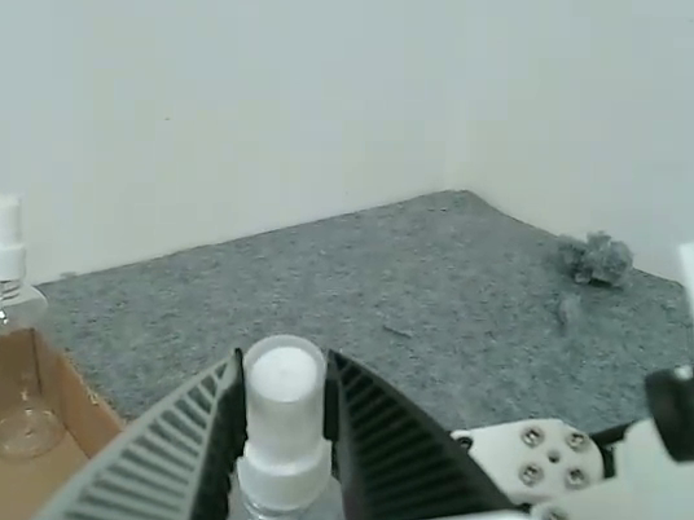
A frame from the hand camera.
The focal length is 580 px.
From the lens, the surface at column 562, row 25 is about 69.3 centimeters away.
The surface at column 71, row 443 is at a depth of 33.8 centimeters.
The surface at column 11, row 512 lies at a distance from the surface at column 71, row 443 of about 5.2 centimeters.
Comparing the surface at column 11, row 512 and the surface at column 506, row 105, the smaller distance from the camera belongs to the surface at column 11, row 512.
